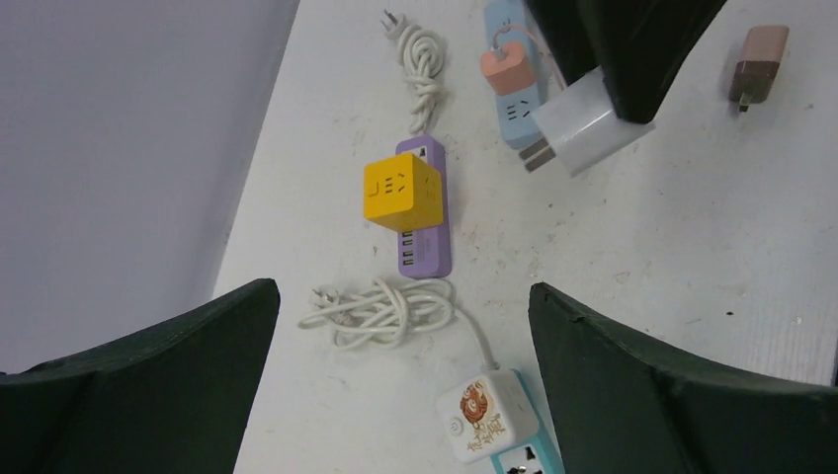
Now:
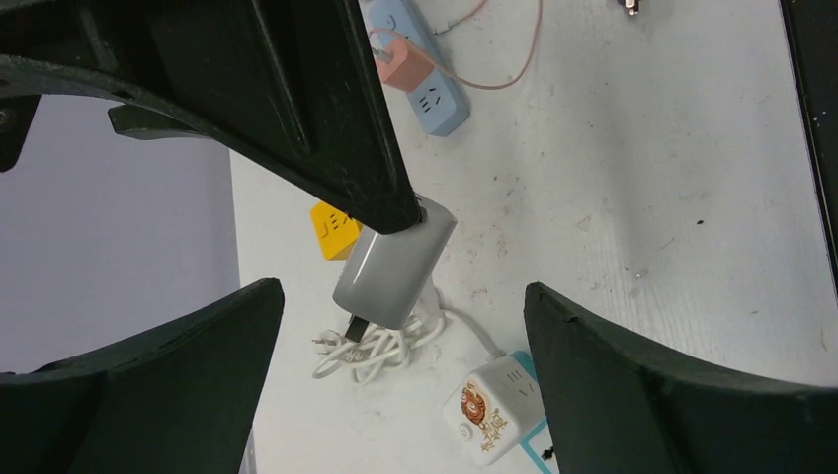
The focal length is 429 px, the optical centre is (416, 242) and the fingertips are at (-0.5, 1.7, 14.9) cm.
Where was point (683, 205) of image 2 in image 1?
[719, 294]
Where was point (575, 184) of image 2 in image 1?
[626, 239]
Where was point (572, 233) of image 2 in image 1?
[607, 281]
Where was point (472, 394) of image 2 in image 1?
[477, 393]
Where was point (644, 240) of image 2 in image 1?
[672, 311]
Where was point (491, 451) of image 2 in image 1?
[477, 452]
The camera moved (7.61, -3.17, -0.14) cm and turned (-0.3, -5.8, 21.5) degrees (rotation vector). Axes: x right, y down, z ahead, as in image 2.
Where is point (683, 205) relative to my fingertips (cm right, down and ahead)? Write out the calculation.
Same point in image 1: (719, 294)
Lens distortion: small
Corrected for the turn = (719, 294) rotated by (0.3, 5.8, -21.5) degrees = (786, 163)
Parallax in x = 786 - 683 = 103 px
Pixels from centre = 786 - 416 = 370 px
Depth = (focal length * move right - pixels from centre * move ahead) / parallax = (429 * 7.61 - 370 * (-0.14)) / 103 = (3264.69 - (-51.8)) / 103 = 3316.49 / 103 = 32.2 cm
Right of the camera ≈ 20.3 cm
Down from the camera ≈ -2.8 cm
From the fingertips = (right, down, depth) - fingertips = (20.3, -2.8, 32.2) - (-0.5, 1.7, 14.9) = (20.8, -4.5, 17.3) cm
Would closing now pinch that exact spot? no
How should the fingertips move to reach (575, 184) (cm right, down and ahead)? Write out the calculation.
Same point in image 1: (626, 239)
Lens distortion: small
Corrected for the turn = (626, 239) rotated by (0.3, 5.8, -21.5) degrees = (665, 147)
Parallax in x = 665 - 575 = 90 px
Pixels from centre = 665 - 416 = 249 px
Depth = (focal length * move right - pixels from centre * move ahead) / parallax = (429 * 7.61 - 249 * (-0.14)) / 90 = (3264.69 - (-34.86)) / 90 = 3299.55 / 90 = 36.7 cm
Right of the camera = (x - centre x) * depth / focal length = (575 - 416) * 36.7 / 429 = 13.6 cm
Down from the camera = (y - centre y) * depth / focal length = (184 - 242) * 36.7 / 429 = -5.0 cm
From the fingertips = (right, down, depth) - fingertips = (13.6, -5.0, 36.7) - (-0.5, 1.7, 14.9) = (14.1, -6.7, 21.8) cm
Would closing now pinch that exact spot? no
